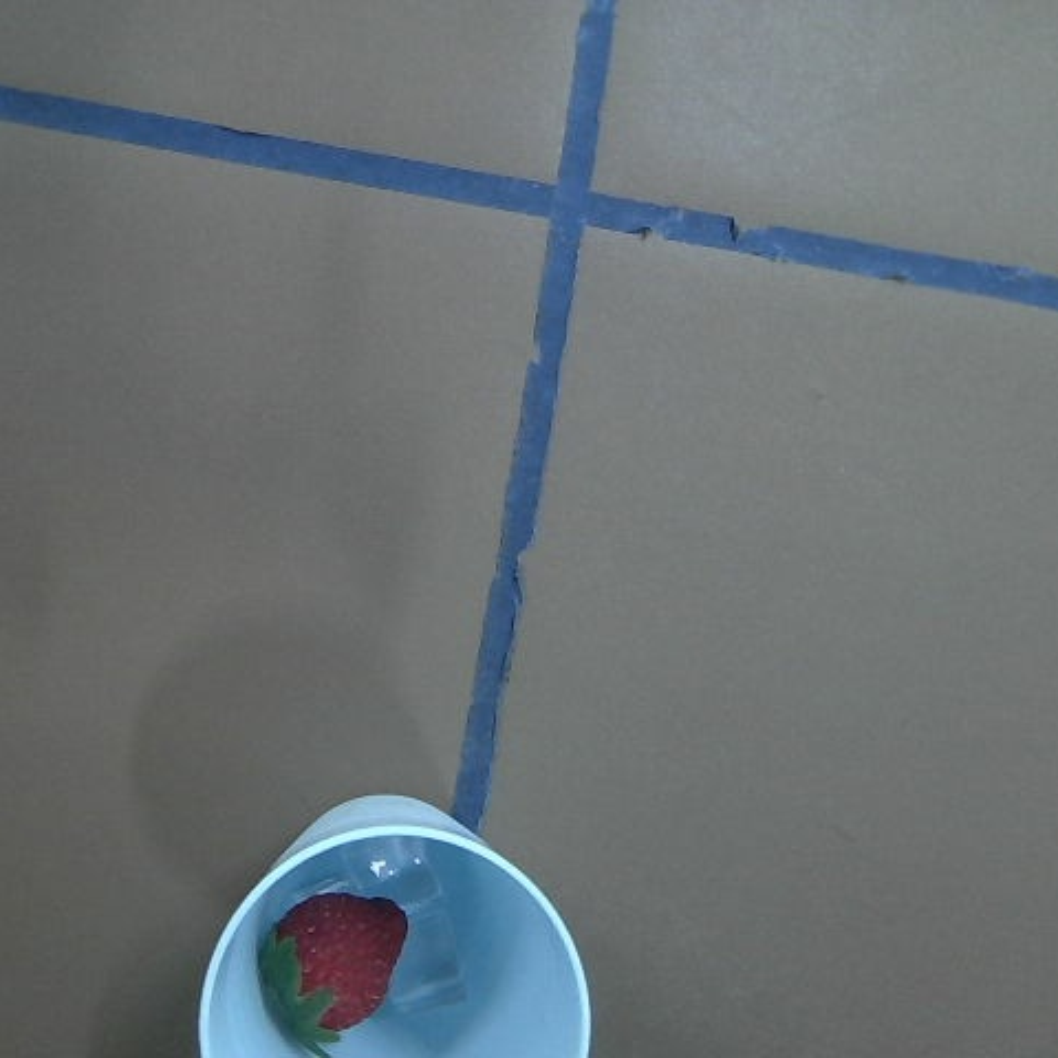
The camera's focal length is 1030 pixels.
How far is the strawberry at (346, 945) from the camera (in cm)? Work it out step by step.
Physical size ≈ 3.9 cm
Endpoints: (278, 1014), (390, 902)
Size in pixels = √((390 − 278)² + (1014 − 902)²) = 158 px
Distance from the camera = focal length × physical size ÷ size in pixels = 1030 × 3.9 ÷ 158 = 25.4 cm
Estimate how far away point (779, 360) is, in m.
0.296
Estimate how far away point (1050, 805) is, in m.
0.293
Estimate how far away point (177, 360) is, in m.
0.290
